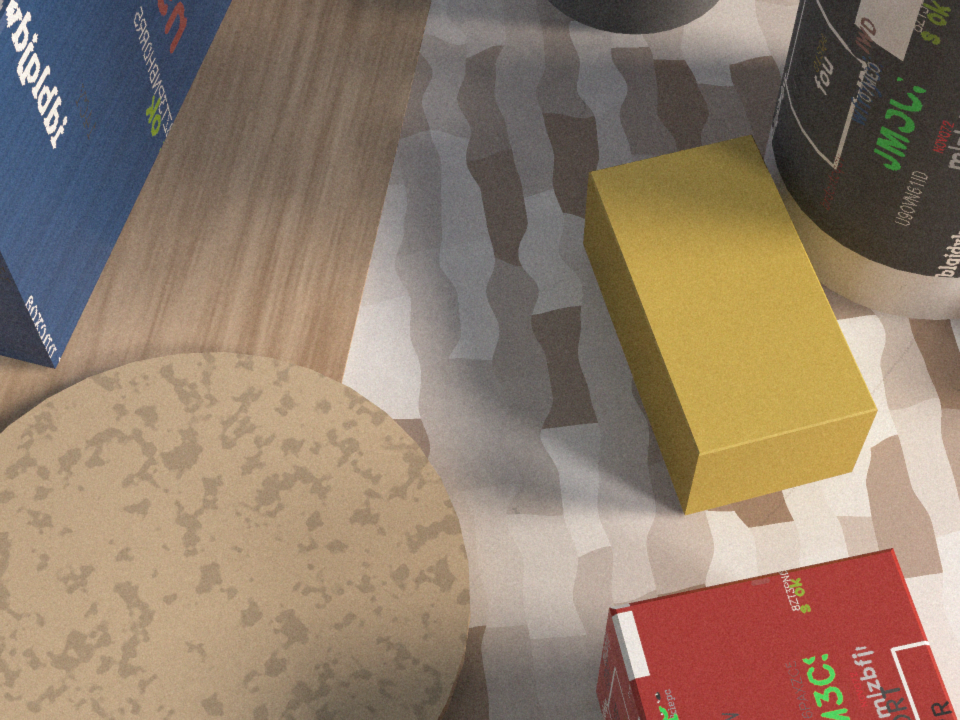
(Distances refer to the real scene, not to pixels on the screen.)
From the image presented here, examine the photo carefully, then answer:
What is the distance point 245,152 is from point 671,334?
0.10 m

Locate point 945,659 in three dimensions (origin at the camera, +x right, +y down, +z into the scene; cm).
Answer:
(8.0, 5.2, 28.2)

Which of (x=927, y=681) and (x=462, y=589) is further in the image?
(x=462, y=589)

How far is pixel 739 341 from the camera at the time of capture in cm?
28.6

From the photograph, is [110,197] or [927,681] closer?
[927,681]

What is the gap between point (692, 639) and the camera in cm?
24.2

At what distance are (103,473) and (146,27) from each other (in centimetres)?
8.7

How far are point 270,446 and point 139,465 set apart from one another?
24 millimetres

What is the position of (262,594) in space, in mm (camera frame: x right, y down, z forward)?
(-38, 41, 284)

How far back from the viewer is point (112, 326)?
0.32 meters

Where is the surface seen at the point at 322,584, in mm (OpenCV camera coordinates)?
(-27, 39, 285)

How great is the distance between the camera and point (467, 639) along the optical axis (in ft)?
0.93

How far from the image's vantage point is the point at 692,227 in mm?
298

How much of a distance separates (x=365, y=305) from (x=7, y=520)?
0.08 metres

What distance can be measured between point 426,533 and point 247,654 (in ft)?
0.12

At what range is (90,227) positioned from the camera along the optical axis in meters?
0.31

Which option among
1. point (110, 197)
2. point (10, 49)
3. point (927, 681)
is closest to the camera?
point (927, 681)

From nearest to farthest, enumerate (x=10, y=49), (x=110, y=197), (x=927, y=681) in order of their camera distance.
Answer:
1. (x=927, y=681)
2. (x=10, y=49)
3. (x=110, y=197)

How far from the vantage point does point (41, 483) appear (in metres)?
0.29

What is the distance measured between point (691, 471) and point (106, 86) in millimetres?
128

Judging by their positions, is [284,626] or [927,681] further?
[284,626]

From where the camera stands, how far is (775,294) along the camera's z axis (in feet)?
0.95

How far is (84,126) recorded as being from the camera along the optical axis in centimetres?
29.8
